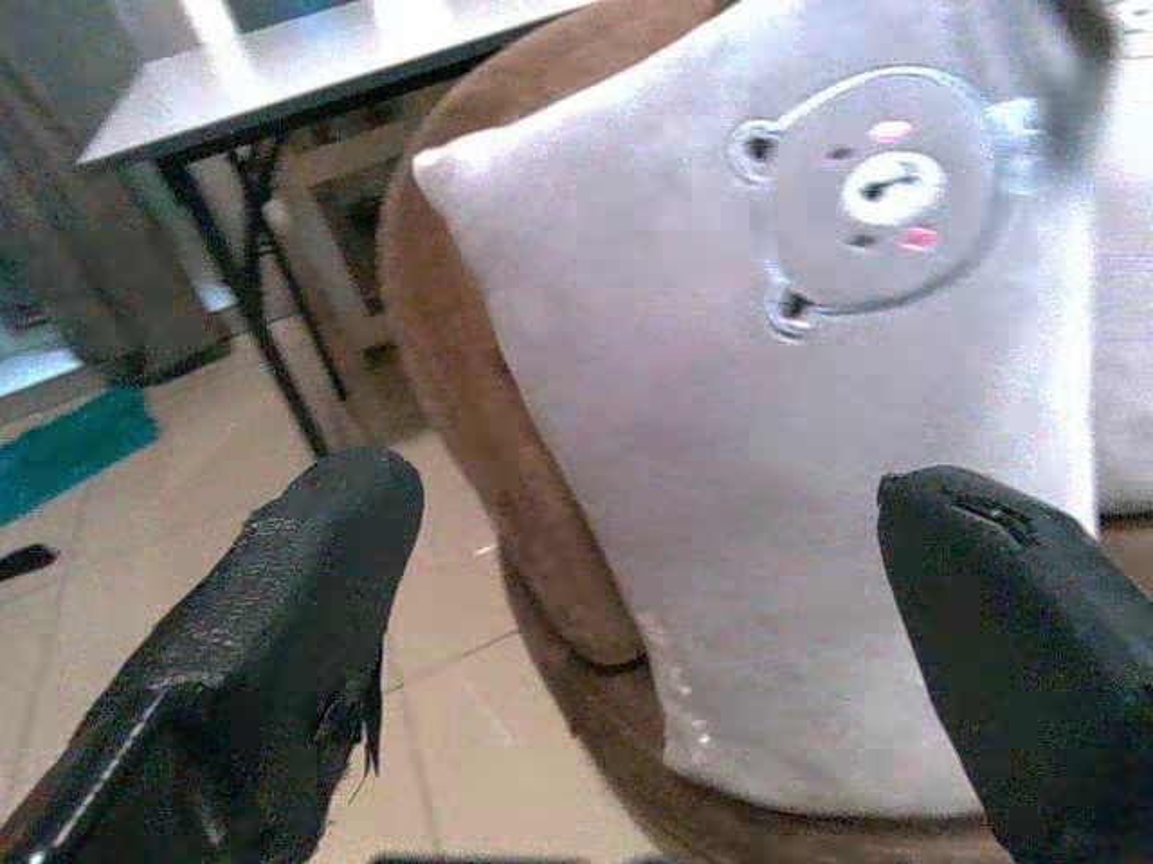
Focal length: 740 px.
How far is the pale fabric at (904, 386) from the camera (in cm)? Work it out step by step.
Real size ~ 23.1 cm
Opposite edges: (592, 520), (1089, 307)
Apparent size = sqrt((1089 - 592)**2 + (520 - 307)**2) = 541 px
Depth = focal length * real size / apparent size = 740 * 23.1 / 541 = 31.6 cm
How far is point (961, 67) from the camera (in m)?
0.234
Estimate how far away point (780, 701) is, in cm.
39.4
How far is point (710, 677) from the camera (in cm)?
40.8
